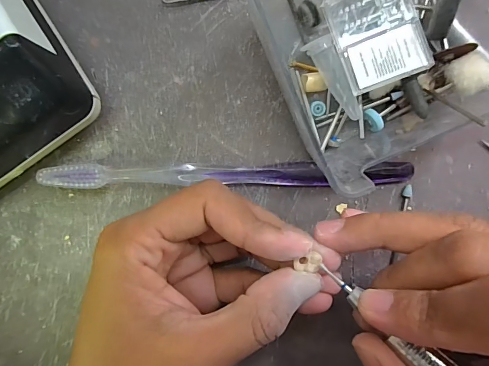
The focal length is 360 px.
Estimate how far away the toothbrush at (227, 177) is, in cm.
18.4
